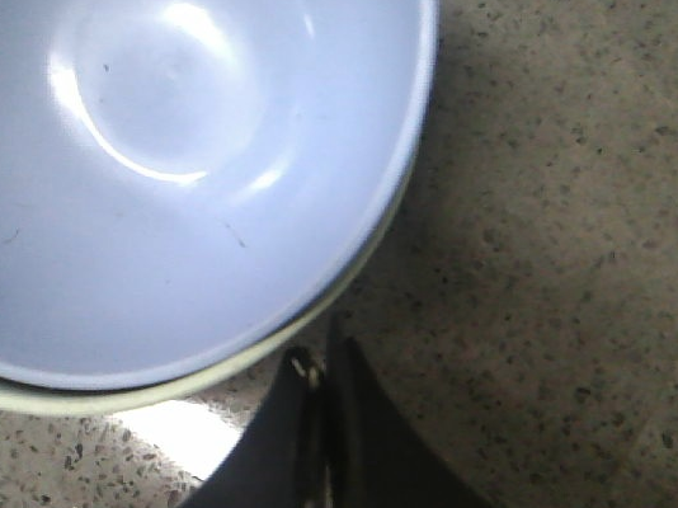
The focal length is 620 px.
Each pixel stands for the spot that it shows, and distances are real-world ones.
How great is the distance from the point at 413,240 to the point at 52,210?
0.09m

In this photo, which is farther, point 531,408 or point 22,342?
point 531,408

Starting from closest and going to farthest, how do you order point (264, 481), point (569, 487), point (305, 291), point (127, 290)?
point (264, 481)
point (305, 291)
point (127, 290)
point (569, 487)

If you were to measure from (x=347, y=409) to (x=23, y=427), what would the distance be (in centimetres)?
11.4

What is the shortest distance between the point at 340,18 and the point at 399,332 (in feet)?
0.26

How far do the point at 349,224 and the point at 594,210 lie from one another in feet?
0.29

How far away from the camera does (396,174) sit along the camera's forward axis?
106 mm

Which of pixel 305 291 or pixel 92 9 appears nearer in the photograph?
pixel 305 291

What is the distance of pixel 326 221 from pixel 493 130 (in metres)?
0.08

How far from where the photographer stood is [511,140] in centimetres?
17.5

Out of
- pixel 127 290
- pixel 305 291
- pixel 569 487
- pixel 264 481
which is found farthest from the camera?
pixel 569 487

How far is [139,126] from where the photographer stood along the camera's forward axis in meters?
0.16

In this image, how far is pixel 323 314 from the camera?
16.7cm

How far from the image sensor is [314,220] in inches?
4.97

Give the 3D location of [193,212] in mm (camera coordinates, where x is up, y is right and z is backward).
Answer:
(10, -35, -148)

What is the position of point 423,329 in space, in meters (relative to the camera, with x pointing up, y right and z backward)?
(-0.020, 0.022, -0.164)

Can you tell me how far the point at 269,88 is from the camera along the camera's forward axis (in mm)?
151

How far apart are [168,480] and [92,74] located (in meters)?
0.11

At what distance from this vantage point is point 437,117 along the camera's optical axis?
0.18 m

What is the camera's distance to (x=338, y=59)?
0.438ft

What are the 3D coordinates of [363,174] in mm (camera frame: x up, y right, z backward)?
(15, 5, -118)

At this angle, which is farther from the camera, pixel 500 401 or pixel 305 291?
pixel 500 401

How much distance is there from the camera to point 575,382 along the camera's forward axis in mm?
159
